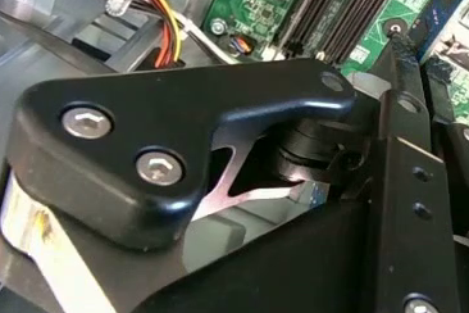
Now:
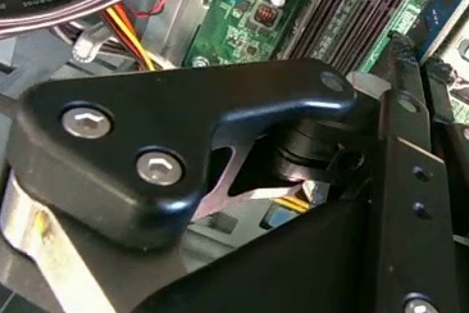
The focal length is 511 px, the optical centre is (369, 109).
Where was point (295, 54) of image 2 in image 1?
[306, 17]
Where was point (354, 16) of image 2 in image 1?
out of view
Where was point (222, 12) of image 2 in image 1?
out of view
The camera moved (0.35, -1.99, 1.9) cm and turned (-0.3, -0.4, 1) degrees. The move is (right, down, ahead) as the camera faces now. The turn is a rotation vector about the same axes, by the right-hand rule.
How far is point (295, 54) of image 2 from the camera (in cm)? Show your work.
In image 1: (306, 17)
Lens distortion: small
With the camera's turn undone = (306, 17) rotated by (0.3, 0.4, -1) degrees = (308, 15)
Shift in y = 15 - 54 = -39 px
Pixels from centre = 15 - 109 = -94 px
Depth = (focal length × move down - pixels from centre × move ahead) / shift = (511 × (-1.99) - (-94) × 1.9) / (-39) = (-1016.89 - (-178.6)) / (-39) = -838.29 / (-39) = 21.5 cm
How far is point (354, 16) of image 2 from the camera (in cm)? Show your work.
In image 1: out of view, so can't triangulate
Depth ≈ 20.9 cm
